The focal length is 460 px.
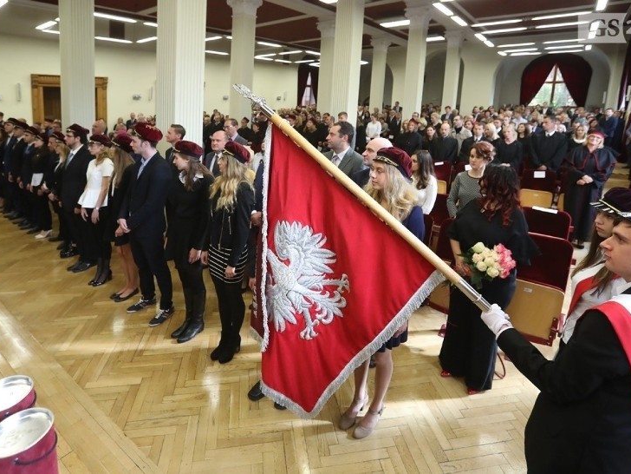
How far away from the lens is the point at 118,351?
3625mm

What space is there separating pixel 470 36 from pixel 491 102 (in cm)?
479

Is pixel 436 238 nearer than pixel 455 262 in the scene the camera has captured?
No

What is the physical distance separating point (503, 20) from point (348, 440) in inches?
596

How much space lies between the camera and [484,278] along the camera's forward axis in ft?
9.50

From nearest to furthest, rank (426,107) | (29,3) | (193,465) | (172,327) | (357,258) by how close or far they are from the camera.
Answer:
(357,258), (193,465), (172,327), (29,3), (426,107)

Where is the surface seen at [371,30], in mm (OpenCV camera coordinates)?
(1889, -6956, 15438)

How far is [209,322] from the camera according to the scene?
4172mm

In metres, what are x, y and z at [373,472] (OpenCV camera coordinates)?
(0.31, 1.26, 2.44)

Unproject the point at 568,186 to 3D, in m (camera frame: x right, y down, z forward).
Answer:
(3.62, -0.73, 6.55)

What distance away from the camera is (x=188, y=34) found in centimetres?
585

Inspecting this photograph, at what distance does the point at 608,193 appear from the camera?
207 cm

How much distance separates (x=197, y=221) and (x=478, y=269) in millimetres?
2203

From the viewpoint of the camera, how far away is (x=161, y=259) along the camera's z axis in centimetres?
413

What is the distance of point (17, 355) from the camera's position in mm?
3459

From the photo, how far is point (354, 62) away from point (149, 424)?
9074 mm

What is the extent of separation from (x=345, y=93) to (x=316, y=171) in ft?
28.6

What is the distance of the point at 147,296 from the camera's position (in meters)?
4.46

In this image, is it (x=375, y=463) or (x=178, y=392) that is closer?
(x=375, y=463)

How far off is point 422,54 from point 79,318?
11.8 meters

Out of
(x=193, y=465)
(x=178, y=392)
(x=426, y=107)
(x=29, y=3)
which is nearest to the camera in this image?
(x=193, y=465)

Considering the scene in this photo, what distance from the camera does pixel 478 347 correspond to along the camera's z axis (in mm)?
3150

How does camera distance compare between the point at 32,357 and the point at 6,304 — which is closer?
the point at 32,357
